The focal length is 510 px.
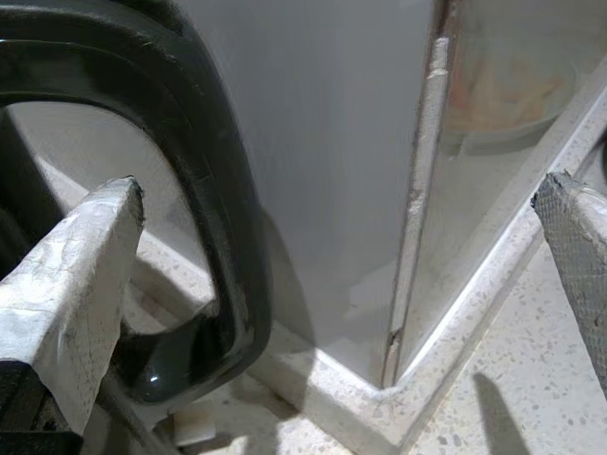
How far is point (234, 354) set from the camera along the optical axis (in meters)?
0.164

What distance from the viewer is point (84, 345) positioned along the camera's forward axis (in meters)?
0.090

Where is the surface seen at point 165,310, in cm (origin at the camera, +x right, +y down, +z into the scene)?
(-8.3, 5.0, 30.8)

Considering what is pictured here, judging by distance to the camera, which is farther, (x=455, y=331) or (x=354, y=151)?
(x=455, y=331)

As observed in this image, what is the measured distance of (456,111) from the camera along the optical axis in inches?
5.13

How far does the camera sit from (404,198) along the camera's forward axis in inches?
5.52

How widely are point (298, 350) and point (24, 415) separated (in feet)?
0.570

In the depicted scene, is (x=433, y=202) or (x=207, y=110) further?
(x=433, y=202)

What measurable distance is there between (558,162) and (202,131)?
0.937ft

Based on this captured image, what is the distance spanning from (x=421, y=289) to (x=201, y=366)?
8.0cm

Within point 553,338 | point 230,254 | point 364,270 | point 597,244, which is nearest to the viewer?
point 597,244

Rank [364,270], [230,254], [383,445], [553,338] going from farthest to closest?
[553,338] → [383,445] → [364,270] → [230,254]

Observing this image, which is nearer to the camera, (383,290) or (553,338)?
(383,290)

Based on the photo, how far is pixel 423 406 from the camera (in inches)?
8.84

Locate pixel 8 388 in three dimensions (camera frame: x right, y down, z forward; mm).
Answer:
(-41, 22, 70)

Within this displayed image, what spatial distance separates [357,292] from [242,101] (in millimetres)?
78

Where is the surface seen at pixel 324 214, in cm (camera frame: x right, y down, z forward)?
(0.6, -0.4, 16.4)

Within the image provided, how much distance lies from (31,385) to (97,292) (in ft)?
0.079

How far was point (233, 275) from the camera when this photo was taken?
14.1cm

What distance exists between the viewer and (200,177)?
0.117 m

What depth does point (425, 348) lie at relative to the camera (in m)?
0.240

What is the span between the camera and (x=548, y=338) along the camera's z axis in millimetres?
290

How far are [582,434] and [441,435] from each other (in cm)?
6.9
